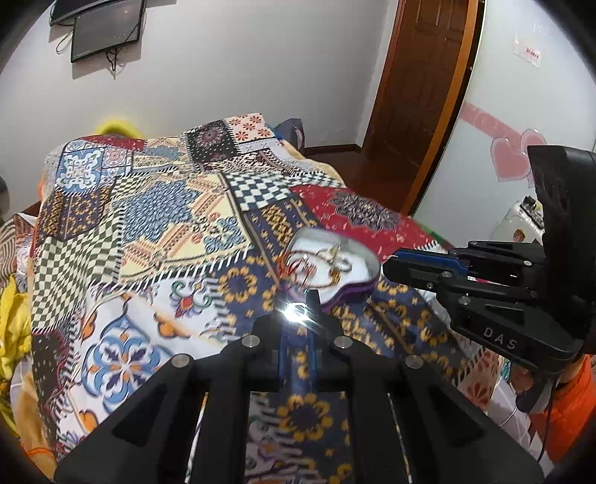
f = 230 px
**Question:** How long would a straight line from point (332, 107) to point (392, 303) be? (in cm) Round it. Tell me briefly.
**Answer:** The actual distance between point (332, 107) and point (392, 303) is close to 189 centimeters.

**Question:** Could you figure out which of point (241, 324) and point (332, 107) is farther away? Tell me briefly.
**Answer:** From the camera's viewpoint, the farther of point (241, 324) and point (332, 107) is point (332, 107).

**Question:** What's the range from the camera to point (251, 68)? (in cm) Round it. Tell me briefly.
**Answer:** Point (251, 68) appears at a camera distance of 111 centimeters.

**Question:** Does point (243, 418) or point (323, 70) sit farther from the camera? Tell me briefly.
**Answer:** Looking at point (243, 418) and point (323, 70), the one further back is point (323, 70).

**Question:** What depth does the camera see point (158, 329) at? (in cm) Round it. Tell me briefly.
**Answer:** From the lens, point (158, 329) is about 17 centimeters away.

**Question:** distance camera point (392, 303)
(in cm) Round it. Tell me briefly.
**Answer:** Looking through the camera, point (392, 303) is about 22 centimeters away.

